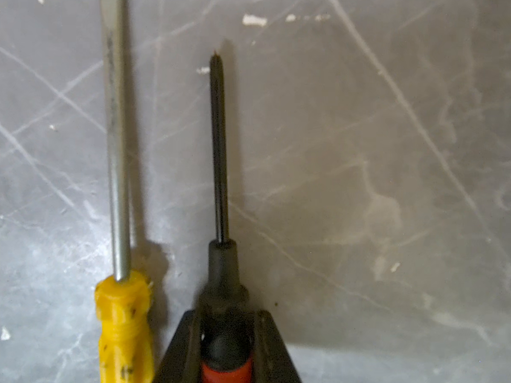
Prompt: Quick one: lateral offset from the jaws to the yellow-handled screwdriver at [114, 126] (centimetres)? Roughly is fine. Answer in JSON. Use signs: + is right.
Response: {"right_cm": -3}

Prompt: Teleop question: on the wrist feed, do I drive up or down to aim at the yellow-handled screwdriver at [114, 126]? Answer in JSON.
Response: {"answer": "up"}

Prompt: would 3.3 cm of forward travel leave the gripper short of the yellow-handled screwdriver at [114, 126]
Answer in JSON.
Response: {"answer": false}

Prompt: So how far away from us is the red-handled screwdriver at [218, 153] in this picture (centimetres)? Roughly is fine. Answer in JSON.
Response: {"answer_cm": 8}

